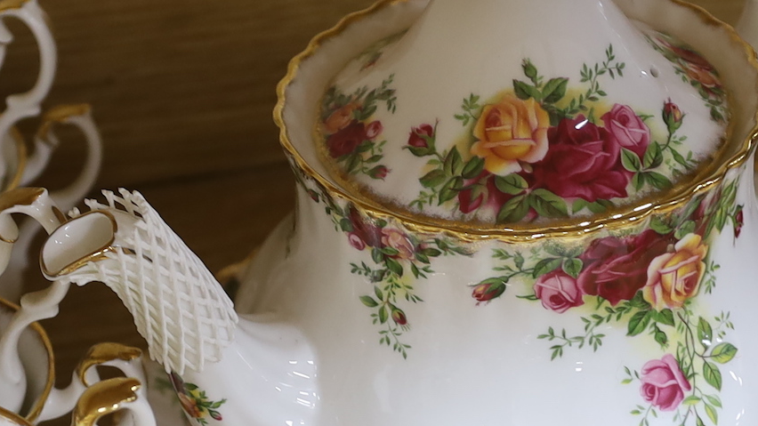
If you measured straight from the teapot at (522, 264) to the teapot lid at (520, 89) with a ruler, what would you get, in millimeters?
45
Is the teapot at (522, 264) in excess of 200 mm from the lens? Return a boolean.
true
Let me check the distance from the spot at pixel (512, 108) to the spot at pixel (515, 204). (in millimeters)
25
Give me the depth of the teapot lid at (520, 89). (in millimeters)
606
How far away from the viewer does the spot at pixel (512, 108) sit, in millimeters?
604
